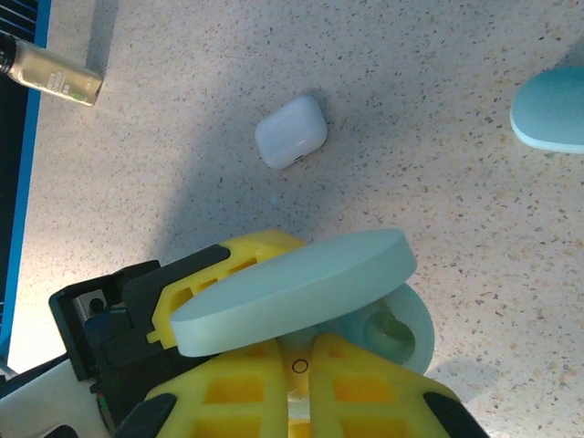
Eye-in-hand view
As far as I can tell, the small white case near (291, 132) is 275 millimeters from the camera.
Relative to the camera, the pale green charging case near (301, 292) sits at a depth of 69 millimeters.
The vector from the pale green charging case near (301, 292) to pixel (208, 126) has a length of 312 millimeters.
Pixel (444, 115) appears at a camera distance of 236 millimeters.
In camera coordinates, pixel (195, 161) has a depth of 356 millimeters.
Pixel (208, 126) sits deeper in the scene than pixel (566, 154), by 149 millimeters.
The distance between the lens and pixel (9, 203) is 584 millimeters.
Along the camera's viewing axis, pixel (326, 303) is 70 millimeters out.
